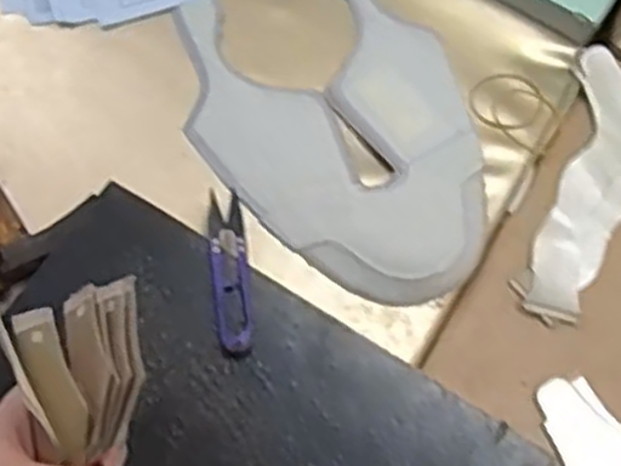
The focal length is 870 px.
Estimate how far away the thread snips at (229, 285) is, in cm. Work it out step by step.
Edges: (216, 194), (232, 357)
Actual size ≈ 9.5 cm
Size in the image = √((232 − 216)² + (357 − 194)²) = 164 px
Depth = focal length × actual size / size in the image = 870 × 9.5 / 164 = 50.4 cm
